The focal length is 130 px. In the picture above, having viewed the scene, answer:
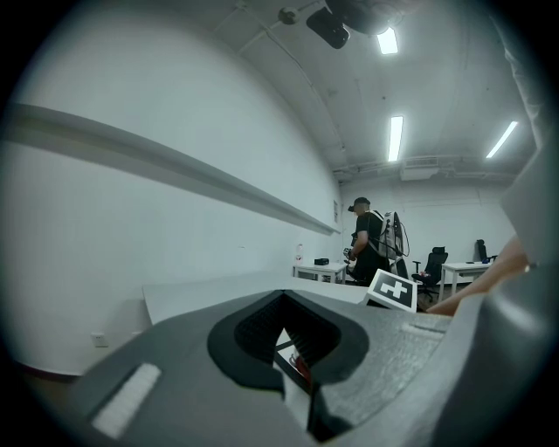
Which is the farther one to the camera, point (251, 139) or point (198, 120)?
point (251, 139)

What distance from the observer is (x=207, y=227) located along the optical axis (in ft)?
2.691

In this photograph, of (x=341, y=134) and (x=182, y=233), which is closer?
(x=182, y=233)

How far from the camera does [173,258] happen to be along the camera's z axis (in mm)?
624

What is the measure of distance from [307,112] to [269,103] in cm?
78.1

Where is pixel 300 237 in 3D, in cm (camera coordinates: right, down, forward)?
(28.9, 18.5, 183.2)

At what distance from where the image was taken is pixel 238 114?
88.9 cm

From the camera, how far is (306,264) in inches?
70.51

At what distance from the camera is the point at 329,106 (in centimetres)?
162.9

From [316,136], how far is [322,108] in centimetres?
66.7

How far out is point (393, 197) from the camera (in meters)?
2.745

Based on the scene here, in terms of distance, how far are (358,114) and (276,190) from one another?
210.6cm

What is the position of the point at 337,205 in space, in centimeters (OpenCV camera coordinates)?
(146.5, -47.1, 320.1)

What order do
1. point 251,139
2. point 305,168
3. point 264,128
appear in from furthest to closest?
point 305,168
point 264,128
point 251,139

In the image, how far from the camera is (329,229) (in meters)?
2.685

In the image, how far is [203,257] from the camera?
0.777m

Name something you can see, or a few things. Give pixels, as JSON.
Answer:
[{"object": "person", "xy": [369, 245]}]

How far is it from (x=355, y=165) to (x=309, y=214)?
6.214ft
